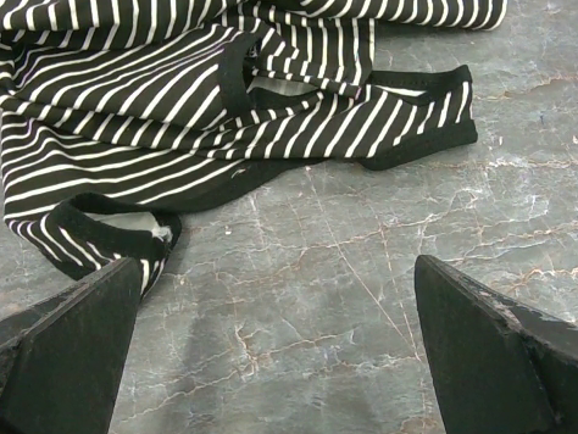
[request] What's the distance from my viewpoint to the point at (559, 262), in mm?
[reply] Around 218 mm.
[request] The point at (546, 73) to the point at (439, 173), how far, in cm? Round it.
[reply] That's roughly 10 cm.
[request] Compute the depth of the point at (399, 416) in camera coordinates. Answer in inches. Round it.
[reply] Depth: 7 in.
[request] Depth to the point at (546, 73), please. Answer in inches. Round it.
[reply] Estimated at 11 in.
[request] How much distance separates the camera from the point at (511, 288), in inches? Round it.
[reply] It's roughly 8 in from the lens.
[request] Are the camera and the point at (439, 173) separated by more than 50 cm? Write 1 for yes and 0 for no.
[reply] 0
